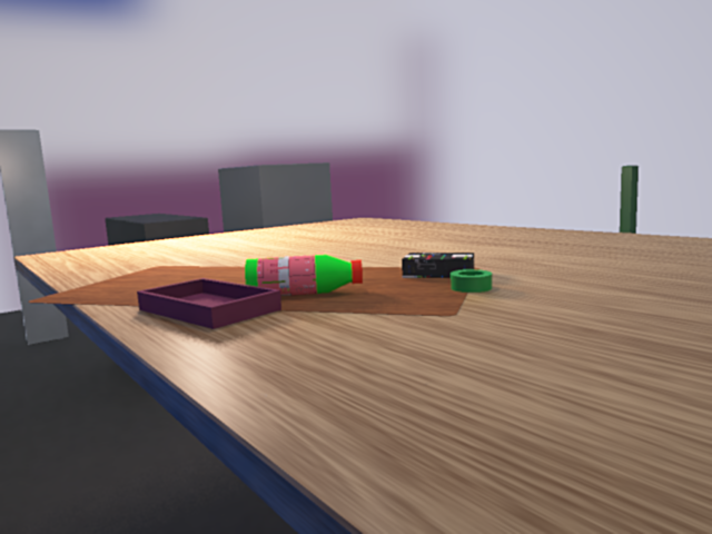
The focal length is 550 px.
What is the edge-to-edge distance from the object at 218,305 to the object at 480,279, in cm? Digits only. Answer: 21.1
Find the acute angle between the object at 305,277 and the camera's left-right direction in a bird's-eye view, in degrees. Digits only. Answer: 4
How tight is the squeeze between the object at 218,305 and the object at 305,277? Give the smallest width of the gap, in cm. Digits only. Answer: 0.5
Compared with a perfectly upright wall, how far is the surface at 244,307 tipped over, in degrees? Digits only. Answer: 0
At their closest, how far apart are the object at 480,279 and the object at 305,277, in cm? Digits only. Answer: 10.9
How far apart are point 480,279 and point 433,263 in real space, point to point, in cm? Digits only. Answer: 10.8
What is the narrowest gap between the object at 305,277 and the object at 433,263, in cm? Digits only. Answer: 7.9
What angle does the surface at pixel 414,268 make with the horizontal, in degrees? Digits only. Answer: 90
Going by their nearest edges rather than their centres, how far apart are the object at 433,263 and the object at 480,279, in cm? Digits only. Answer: 3.6
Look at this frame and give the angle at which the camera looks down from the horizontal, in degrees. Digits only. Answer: 10
